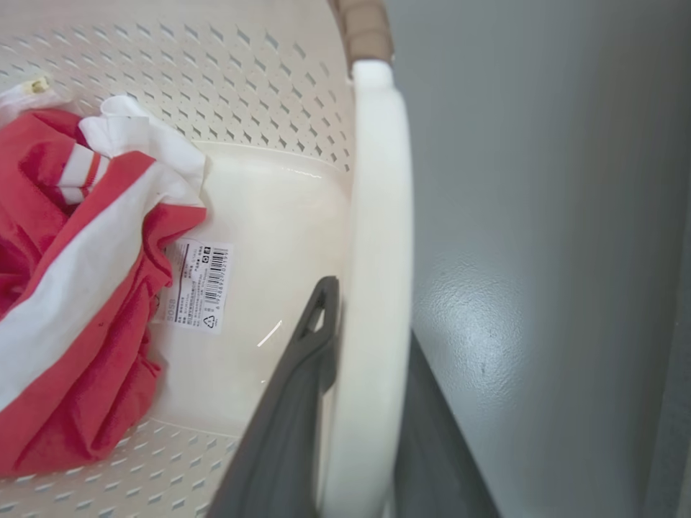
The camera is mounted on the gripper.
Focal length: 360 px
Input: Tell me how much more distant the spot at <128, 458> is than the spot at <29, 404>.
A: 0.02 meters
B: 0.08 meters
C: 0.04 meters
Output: C
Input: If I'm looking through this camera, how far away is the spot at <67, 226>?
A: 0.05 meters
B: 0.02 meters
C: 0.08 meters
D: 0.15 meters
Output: D
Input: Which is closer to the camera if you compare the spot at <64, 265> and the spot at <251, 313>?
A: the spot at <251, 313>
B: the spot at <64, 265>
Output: B
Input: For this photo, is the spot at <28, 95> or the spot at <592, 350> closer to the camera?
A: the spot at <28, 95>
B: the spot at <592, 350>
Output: A
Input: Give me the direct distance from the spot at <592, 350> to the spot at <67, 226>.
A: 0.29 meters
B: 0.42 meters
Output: A
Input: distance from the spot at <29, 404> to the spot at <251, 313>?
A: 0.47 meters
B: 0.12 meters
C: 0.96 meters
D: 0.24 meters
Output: B
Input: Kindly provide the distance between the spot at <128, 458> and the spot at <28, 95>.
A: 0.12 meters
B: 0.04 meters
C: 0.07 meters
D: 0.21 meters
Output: D
